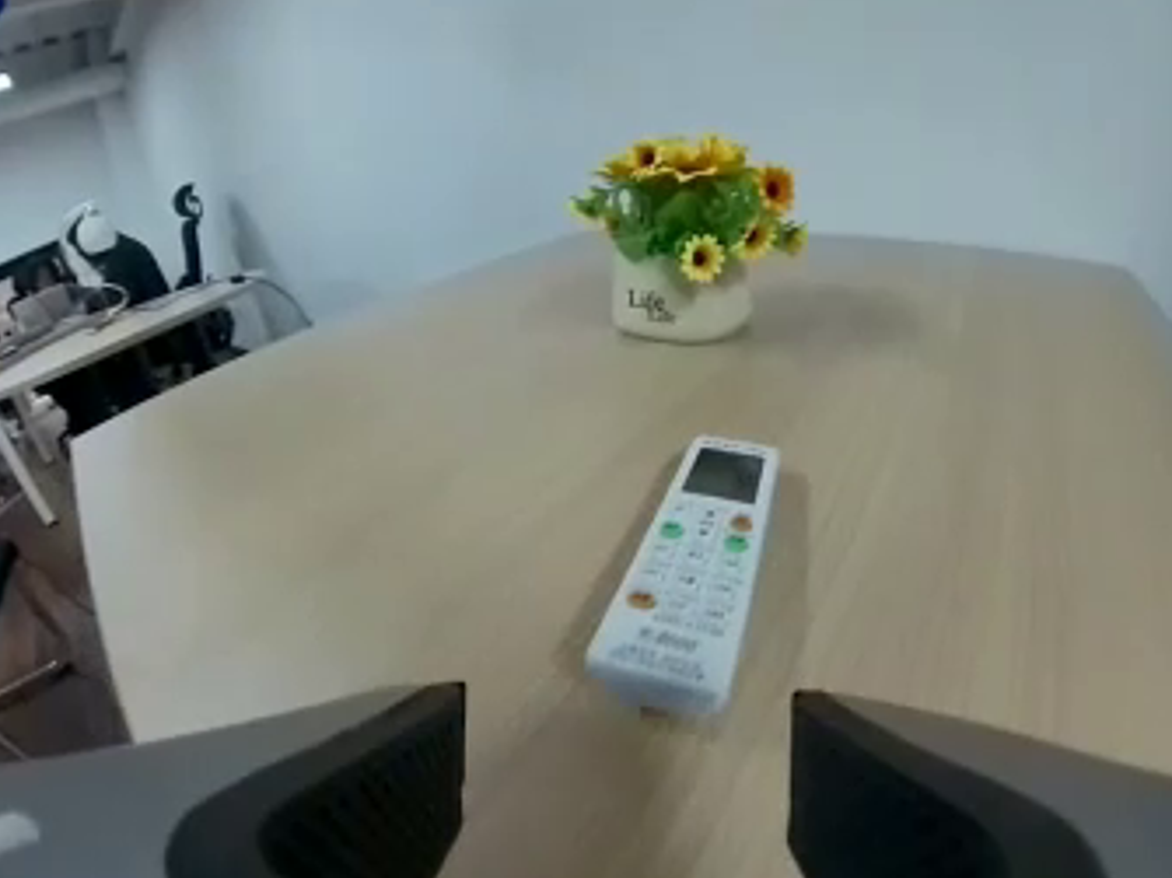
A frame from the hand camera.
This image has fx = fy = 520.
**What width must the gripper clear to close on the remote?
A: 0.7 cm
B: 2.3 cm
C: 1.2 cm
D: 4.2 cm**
D

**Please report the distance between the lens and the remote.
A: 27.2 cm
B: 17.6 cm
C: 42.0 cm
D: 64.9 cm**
B

